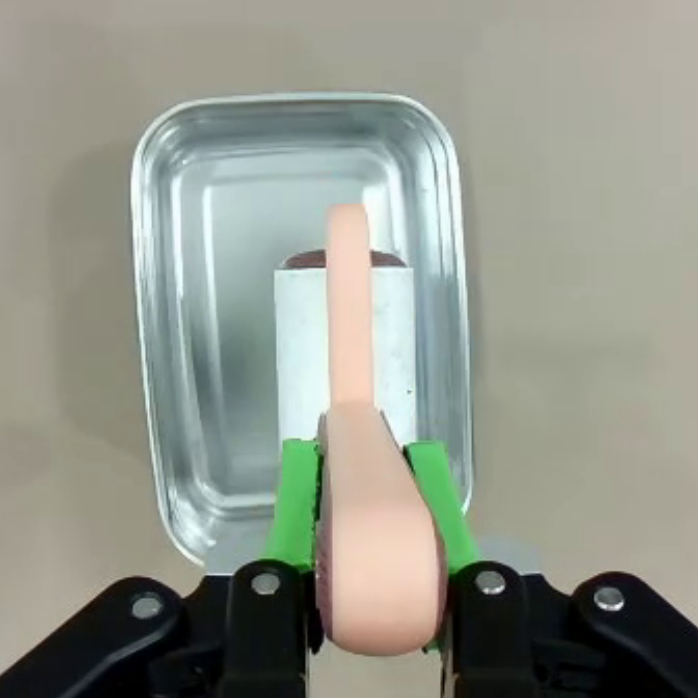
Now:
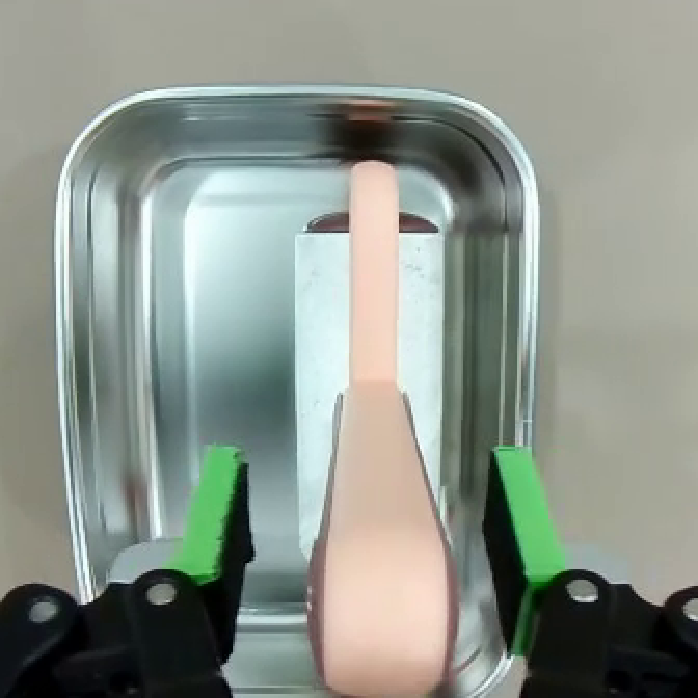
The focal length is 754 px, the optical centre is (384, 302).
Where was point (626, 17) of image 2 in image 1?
[514, 32]
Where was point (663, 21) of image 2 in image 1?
[543, 33]
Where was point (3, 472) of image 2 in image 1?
[63, 404]
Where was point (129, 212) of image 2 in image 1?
[161, 193]
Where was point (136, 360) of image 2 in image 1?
[170, 303]
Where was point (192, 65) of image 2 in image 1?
[199, 84]
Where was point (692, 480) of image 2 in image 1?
[593, 374]
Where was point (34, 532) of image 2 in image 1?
[90, 451]
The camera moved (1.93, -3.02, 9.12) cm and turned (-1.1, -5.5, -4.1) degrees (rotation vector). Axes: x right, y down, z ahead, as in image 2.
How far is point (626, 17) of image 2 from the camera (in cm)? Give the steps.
Same point in image 1: (514, 32)
Lens distortion: too large to triangulate
Estimated depth ≈ 25.2 cm
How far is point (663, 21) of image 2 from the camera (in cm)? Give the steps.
Same point in image 1: (543, 33)
Lens distortion: too large to triangulate
Estimated depth ≈ 25.3 cm
